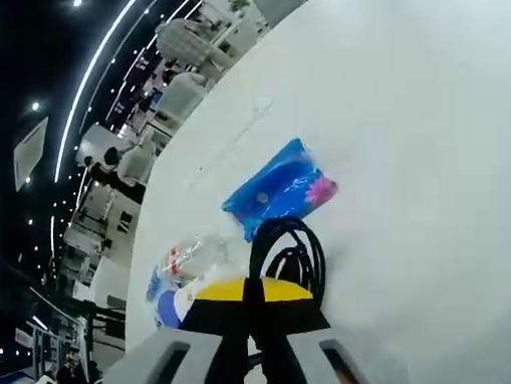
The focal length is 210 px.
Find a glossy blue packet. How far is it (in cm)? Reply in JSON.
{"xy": [279, 189], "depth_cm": 25.5}
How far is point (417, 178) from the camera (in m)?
0.15
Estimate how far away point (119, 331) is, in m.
1.24
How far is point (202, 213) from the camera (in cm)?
41.9
